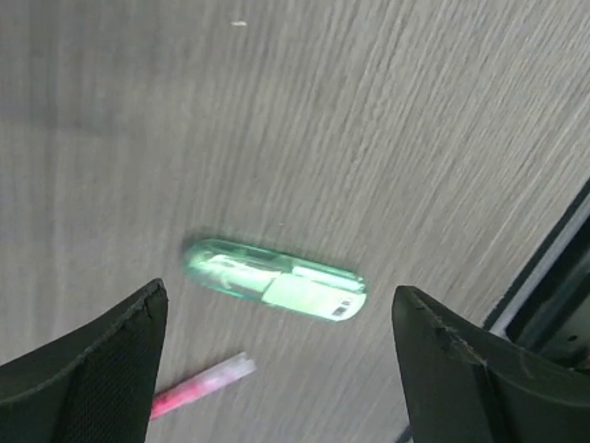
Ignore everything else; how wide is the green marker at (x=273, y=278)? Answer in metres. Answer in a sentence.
The real width of the green marker at (x=273, y=278) is roughly 0.024 metres.
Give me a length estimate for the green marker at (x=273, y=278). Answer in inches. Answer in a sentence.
The estimated length of the green marker at (x=273, y=278) is 3.3 inches.
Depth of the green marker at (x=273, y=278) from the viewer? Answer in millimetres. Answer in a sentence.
From where the picture was taken, the green marker at (x=273, y=278) is about 218 millimetres away.
